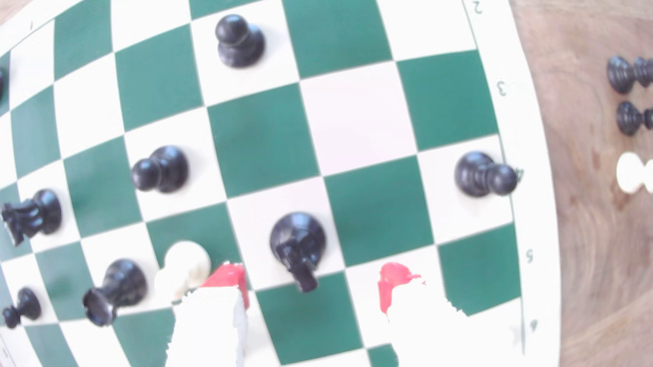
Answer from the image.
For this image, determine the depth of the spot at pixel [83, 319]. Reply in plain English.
I'd say 0.157 metres.

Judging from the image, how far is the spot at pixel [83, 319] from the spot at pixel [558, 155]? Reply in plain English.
It's about 0.239 metres.

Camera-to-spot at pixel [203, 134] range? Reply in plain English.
About 0.154 metres.

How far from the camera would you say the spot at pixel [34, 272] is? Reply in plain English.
It's about 0.151 metres away.

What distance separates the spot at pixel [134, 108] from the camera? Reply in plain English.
0.150 metres.

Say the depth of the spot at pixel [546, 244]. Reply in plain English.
That's 0.172 metres.

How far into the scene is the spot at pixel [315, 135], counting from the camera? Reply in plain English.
0.158 metres from the camera.

